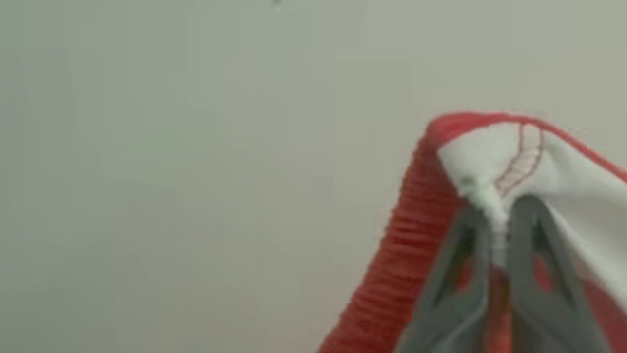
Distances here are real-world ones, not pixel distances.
Query: need distance the spot at pixel column 31, row 116 to the spot at pixel column 65, row 292
Tell me briefly.
Result: The distance is about 7.8 centimeters.
Query: Depth reading at the spot at pixel column 376, row 195? Tell me briefly.
Result: 30.4 centimeters from the camera.
Query: Need depth of the spot at pixel column 65, row 292 from the camera. Tell me briefly.
Result: It's about 29.4 centimeters away.
Query: depth of the spot at pixel column 213, row 280
Answer in a sentence.
Result: The spot at pixel column 213, row 280 sits about 30.3 centimeters away.
Query: Kindly provide the distance between the spot at pixel column 407, row 93 and the spot at pixel column 376, row 195. Tell me briefly.
Result: Around 5.4 centimeters, point to point.
Query: Judge whether the spot at pixel column 549, row 88 lies more than 19 centimeters away from the camera.
Result: Yes.
Query: what is distance of the spot at pixel column 407, row 93 to the camera
Tell me briefly.
Result: Its depth is about 29.2 centimeters.
